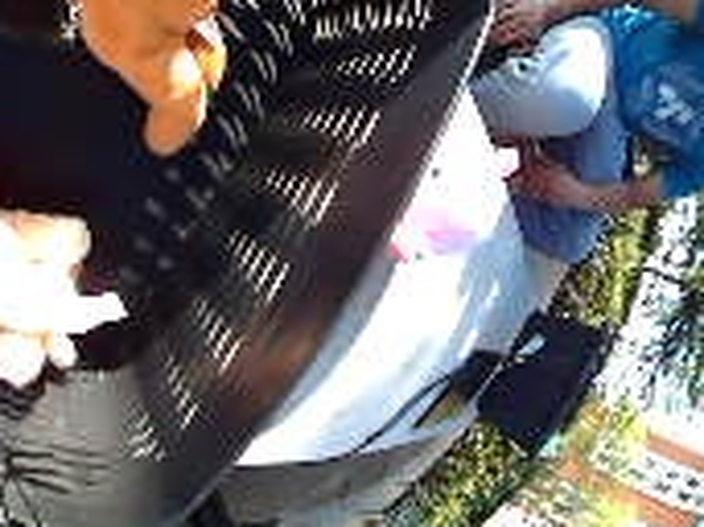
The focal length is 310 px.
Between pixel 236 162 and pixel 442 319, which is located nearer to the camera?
pixel 236 162

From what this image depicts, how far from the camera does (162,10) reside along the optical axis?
7.4cm

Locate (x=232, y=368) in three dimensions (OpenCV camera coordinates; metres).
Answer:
(-0.050, 0.049, 0.134)

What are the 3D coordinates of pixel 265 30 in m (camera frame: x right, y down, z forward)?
(-0.054, -0.155, 0.164)

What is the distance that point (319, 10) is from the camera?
0.17 metres

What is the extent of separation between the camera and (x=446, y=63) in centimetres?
11.8

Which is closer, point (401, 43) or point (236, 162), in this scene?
point (401, 43)

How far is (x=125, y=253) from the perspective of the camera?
0.568ft

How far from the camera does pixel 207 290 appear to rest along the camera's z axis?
161mm

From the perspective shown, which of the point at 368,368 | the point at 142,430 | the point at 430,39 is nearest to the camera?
the point at 430,39

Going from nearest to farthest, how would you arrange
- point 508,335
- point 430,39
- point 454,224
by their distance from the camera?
point 430,39 → point 454,224 → point 508,335

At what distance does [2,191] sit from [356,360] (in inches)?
16.26

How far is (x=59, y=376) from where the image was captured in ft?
0.51

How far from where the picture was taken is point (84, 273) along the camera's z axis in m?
0.16

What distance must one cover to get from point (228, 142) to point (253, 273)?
0.328 feet

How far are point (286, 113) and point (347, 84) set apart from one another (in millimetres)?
45

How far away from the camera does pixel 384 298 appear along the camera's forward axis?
1.307 ft

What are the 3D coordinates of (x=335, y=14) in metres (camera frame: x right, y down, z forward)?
(-0.003, -0.166, 0.167)

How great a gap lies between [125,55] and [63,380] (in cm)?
21.5

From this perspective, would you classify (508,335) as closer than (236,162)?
No

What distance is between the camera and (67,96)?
10.7 cm

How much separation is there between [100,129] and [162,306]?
0.391 feet

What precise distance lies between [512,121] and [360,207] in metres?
0.56
